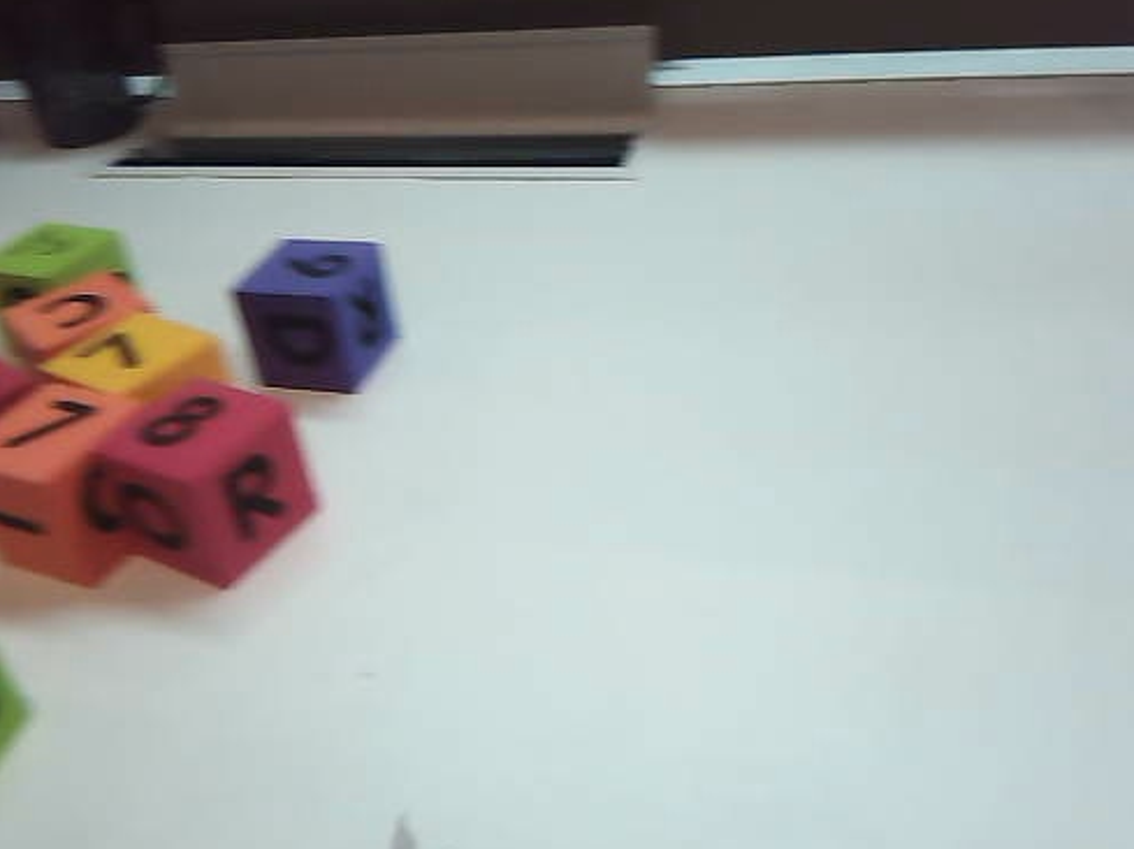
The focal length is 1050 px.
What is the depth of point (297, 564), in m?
0.383
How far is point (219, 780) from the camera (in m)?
0.311
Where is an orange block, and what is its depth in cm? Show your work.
Position in the image: (17, 469)
Endpoints: (29, 567), (44, 385)
Span in pixels = √((44 − 29)² + (567 − 385)²) = 183 px
Actual span ≈ 6.9 cm
Distance from the camera = focal length × actual span / span in pixels = 1050 × 6.9 / 183 = 39.6 cm
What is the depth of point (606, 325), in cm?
49.0
